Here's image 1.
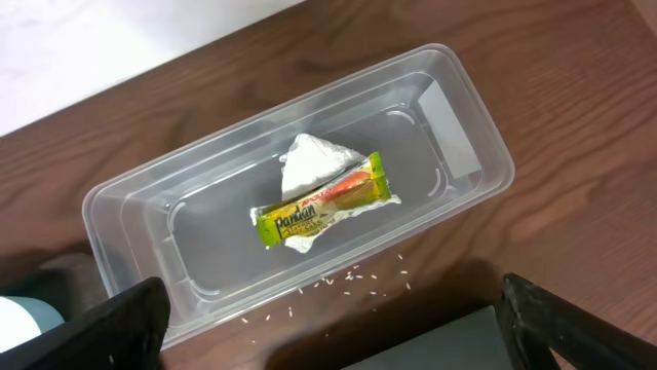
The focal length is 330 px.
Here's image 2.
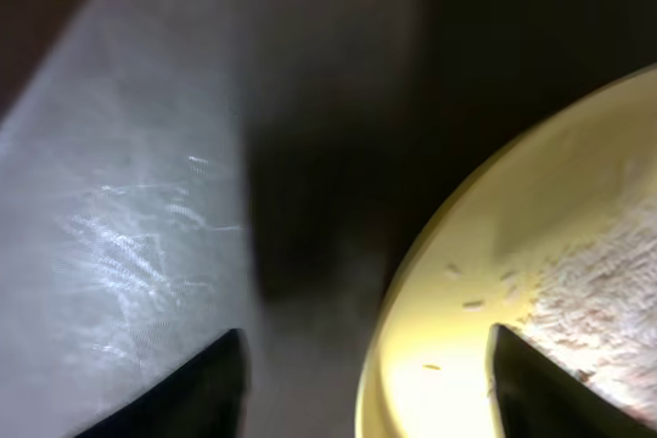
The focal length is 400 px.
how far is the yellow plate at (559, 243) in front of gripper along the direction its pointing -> Roughly 1.7 cm.
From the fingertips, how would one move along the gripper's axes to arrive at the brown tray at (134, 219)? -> Estimate: 5.6 cm left, 3.0 cm up and 1.6 cm forward.
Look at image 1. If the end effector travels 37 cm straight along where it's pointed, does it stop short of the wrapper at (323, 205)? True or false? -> false
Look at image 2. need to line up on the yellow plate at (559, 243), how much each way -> Needs 5.1 cm right and 2.3 cm up to point at the yellow plate at (559, 243).
